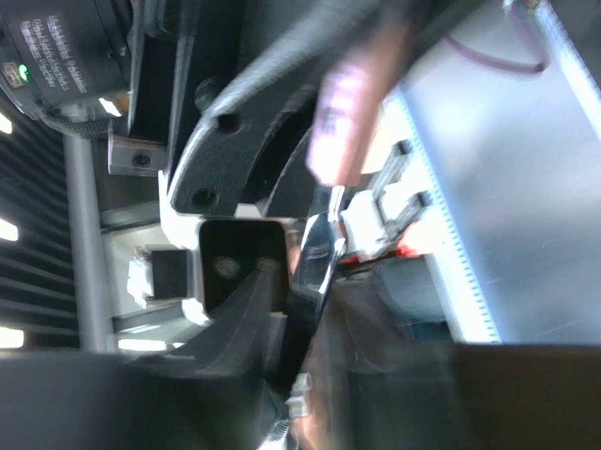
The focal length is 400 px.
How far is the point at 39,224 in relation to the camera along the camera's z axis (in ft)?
11.695

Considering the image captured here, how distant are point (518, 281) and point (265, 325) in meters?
0.548

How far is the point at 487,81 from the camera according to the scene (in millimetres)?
514

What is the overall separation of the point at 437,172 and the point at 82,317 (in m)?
4.097

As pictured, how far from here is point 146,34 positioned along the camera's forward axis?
0.121 m

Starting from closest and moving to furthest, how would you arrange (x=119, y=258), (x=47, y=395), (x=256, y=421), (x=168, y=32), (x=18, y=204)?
(x=47, y=395) < (x=256, y=421) < (x=168, y=32) < (x=18, y=204) < (x=119, y=258)

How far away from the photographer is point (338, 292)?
111 millimetres

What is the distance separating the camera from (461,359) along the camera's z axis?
0.109 feet

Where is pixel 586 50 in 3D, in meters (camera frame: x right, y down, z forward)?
(0.258, -0.157, 0.361)

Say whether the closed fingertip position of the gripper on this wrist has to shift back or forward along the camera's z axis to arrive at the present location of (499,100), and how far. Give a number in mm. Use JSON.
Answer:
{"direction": "forward", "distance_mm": 349}

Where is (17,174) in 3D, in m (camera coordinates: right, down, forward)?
(-2.436, -0.440, 3.417)

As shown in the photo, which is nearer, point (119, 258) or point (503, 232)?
point (503, 232)

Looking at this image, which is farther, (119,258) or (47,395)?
(119,258)

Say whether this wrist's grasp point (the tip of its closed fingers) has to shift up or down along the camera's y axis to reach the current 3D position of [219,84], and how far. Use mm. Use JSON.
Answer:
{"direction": "up", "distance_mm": 56}

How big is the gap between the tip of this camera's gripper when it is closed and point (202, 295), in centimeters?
3.9

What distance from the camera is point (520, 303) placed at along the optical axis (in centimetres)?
55.4

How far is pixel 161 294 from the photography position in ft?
0.531

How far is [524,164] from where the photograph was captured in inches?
18.94

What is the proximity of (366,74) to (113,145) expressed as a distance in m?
0.085

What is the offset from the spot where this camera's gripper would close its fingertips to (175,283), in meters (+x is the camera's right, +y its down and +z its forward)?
(-0.049, 0.007, 0.015)

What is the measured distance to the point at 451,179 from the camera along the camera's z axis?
66.3 cm

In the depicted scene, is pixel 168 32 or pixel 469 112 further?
pixel 469 112

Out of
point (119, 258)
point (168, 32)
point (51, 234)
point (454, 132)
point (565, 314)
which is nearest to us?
point (168, 32)

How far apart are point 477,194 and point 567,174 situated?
6.94 inches

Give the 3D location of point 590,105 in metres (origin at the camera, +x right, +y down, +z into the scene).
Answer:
(0.267, -0.110, 0.370)

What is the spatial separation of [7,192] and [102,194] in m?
1.093

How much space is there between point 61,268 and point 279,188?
431.7 cm
